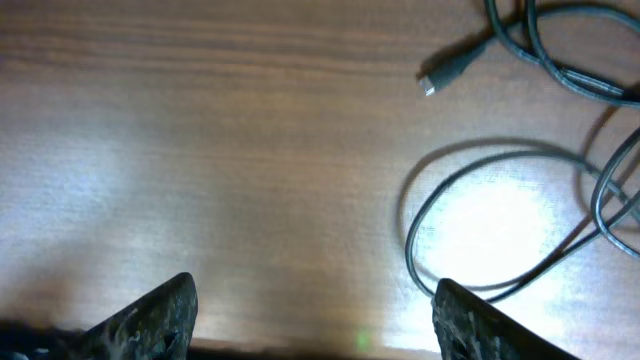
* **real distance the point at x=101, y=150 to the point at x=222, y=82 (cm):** 13.4
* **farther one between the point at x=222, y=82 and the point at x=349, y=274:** point at x=349, y=274
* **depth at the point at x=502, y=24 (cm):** 21.0
